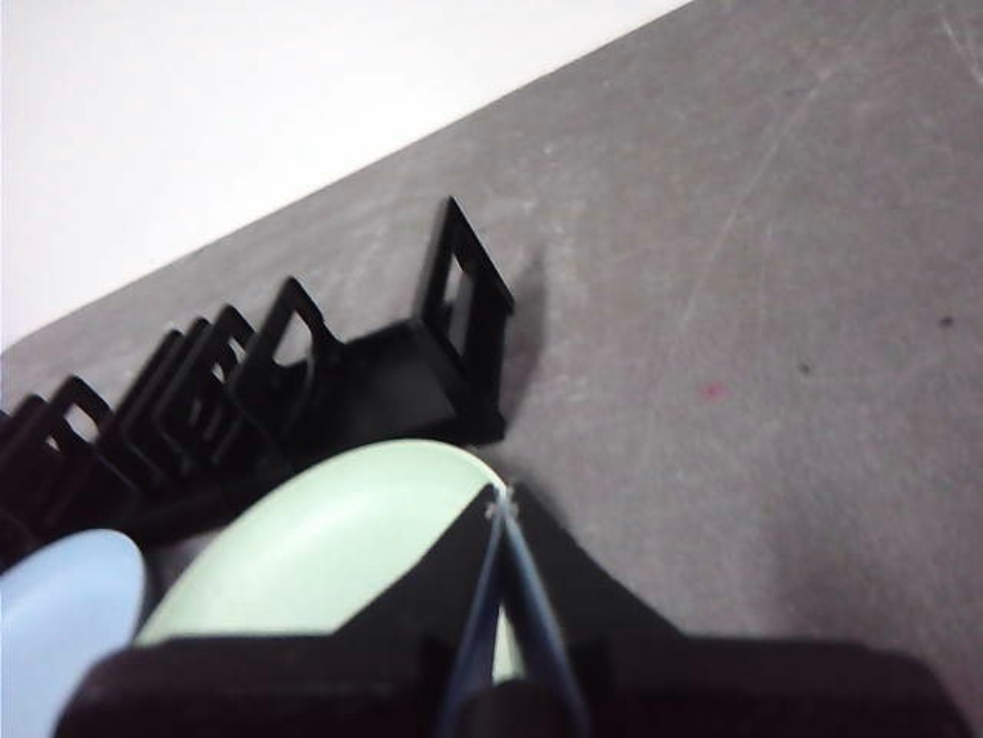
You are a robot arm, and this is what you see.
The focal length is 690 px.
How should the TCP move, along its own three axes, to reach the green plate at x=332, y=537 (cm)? left by 8.2; down by 12.4; forward by 16.6
